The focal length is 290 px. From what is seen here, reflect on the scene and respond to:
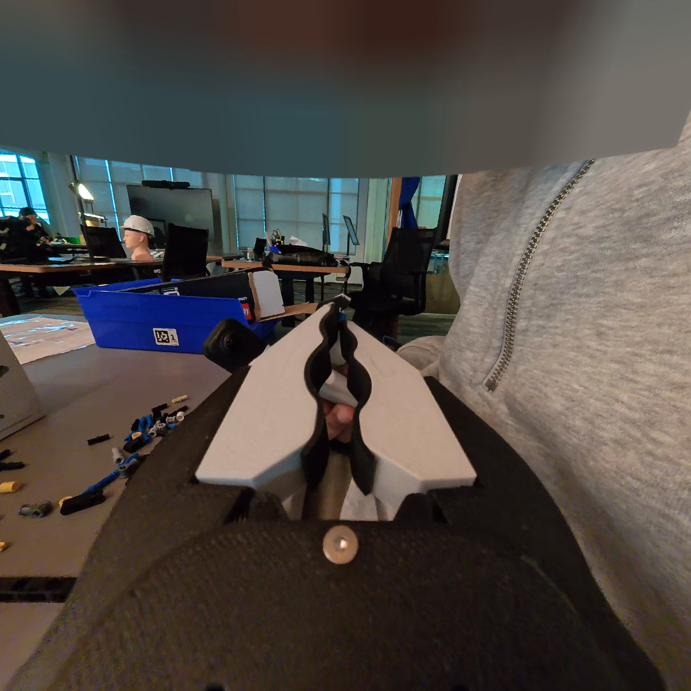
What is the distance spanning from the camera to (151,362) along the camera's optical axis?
46.2cm

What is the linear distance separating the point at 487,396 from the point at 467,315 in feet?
0.183

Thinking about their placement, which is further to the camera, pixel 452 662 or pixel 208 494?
pixel 208 494

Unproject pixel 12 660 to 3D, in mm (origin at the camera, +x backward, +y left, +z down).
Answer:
(-133, 152, 143)

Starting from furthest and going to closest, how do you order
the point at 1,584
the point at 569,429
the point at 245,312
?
the point at 245,312 > the point at 1,584 > the point at 569,429

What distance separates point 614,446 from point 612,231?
0.076m

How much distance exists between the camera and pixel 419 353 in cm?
34.9

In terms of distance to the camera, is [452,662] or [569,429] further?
[569,429]

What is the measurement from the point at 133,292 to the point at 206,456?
0.596 meters

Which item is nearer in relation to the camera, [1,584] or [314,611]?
[314,611]

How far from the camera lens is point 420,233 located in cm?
222.6

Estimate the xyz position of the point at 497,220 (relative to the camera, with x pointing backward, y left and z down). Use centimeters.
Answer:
(-18.8, -9.7, -8.0)

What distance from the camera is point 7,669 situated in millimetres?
131

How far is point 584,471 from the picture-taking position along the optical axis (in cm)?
9.6

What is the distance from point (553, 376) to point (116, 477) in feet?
1.010

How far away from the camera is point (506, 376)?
6.13 inches

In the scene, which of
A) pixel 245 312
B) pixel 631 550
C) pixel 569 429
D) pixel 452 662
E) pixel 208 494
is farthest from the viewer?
pixel 245 312

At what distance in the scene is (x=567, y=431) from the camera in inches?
4.09

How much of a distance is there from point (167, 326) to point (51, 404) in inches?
7.28

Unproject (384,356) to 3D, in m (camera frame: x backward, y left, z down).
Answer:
(-0.103, -0.013, 0.004)

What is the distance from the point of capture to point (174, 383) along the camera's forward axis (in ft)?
1.307

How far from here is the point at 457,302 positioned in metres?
4.014

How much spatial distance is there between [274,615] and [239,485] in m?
0.026
